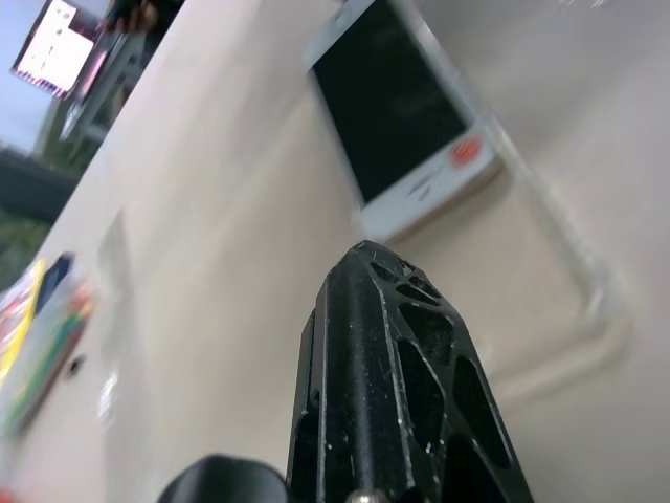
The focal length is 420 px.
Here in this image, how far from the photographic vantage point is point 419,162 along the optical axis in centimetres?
14.2

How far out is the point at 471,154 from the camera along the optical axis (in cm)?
13.1

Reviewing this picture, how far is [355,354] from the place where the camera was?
0.202 ft

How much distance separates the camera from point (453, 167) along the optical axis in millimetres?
132

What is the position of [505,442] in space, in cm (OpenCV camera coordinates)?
(2.5, 2.8, 6.1)

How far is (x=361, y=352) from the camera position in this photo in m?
0.061

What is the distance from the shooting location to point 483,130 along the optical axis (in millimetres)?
132

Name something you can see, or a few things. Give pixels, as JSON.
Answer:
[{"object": "clear plastic phone case", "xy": [543, 303]}]

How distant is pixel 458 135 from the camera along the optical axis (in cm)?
13.5

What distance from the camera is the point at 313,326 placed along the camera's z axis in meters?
0.081

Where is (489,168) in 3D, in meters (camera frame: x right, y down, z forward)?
(0.048, -0.026, 0.127)
